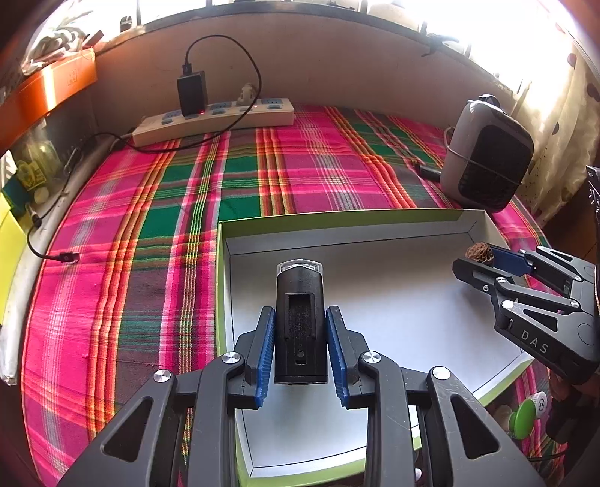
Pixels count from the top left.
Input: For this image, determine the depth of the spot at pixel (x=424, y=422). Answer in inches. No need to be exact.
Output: About 2 in.
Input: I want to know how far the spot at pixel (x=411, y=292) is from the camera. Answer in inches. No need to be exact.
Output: About 6 in.
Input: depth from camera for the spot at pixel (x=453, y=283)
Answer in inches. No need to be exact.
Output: About 6 in.
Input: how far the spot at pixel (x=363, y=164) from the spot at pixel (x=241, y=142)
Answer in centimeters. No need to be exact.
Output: About 16 cm.
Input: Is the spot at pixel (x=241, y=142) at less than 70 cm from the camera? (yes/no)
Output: Yes.
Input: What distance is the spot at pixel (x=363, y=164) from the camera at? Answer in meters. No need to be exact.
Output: About 0.26 m.
